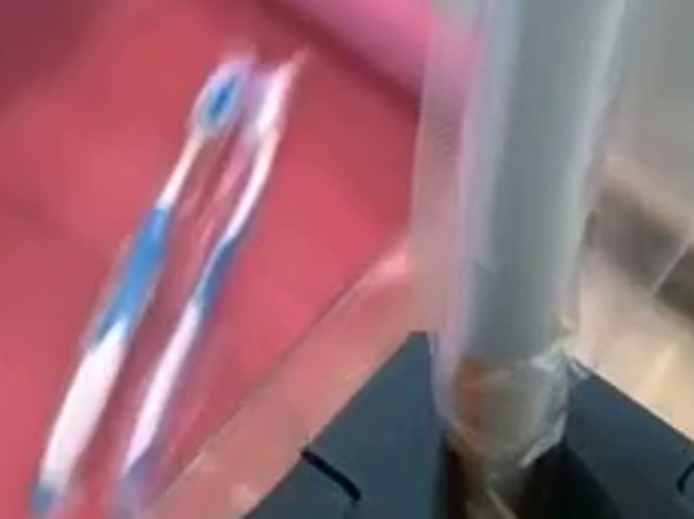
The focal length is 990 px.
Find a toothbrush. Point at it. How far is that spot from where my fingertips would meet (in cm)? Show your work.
Where the fingertips would meet: pixel (498, 383), depth ≈ 10.9 cm
Toothbrush: pixel (213, 110), depth ≈ 39.2 cm
Ahead = object depth - fingertip depth = 39.2 - 10.9 = 28.3 cm
Right of the fingertips ≈ -8.5 cm
Down from the fingertips ≈ -5.9 cm
Straight-line distance = sqrt(ahead^2 + right^2 + down^2) = sqrt(28.3^2 + (-8.5)^2 + (-5.9)^2) = 30.1 cm
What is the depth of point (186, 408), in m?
0.35
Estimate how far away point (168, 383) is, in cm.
34.8
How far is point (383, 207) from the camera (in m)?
0.39
